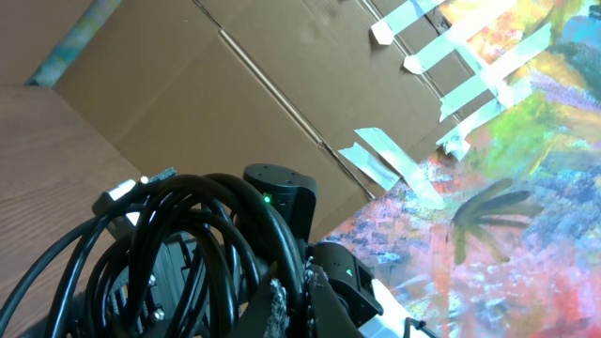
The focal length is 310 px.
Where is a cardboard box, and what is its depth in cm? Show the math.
Position in the image: (222, 84)
Opposite edges: (106, 22), (429, 152)
Size in pixels = sqrt((429 - 106)^2 + (152 - 22)^2) = 348 px
True size ≈ 89.6 cm
Distance = focal length * true size / size in pixels = 310 * 89.6 / 348 = 79.8 cm
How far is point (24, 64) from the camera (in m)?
0.69
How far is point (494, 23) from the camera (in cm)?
72.3
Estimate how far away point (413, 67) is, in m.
0.76
